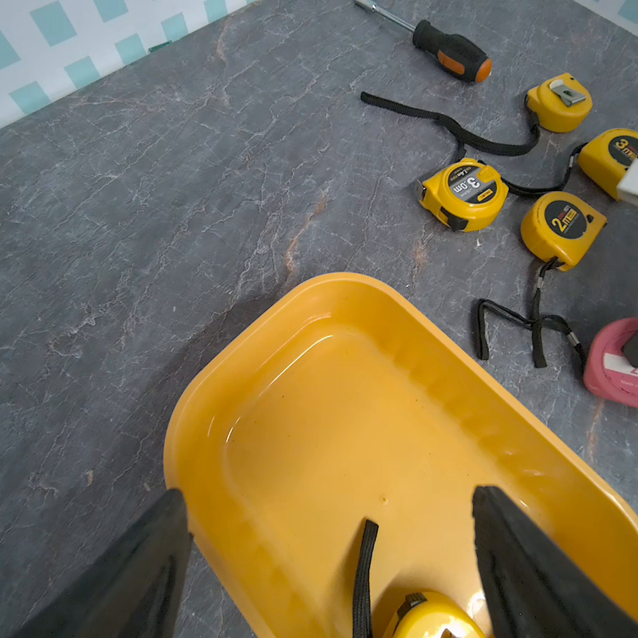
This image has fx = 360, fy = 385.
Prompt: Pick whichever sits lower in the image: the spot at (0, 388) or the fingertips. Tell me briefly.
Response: In the image, the fingertips appear lower than the spot at (0, 388).

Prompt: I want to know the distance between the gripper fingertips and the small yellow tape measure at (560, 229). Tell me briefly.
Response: Around 29.8 cm to the small yellow tape measure at (560, 229).

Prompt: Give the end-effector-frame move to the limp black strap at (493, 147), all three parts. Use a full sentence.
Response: It needs 16.6 cm to the right, 6.2 cm up and 32.1 cm forward.

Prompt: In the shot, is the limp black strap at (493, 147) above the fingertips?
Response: Yes.

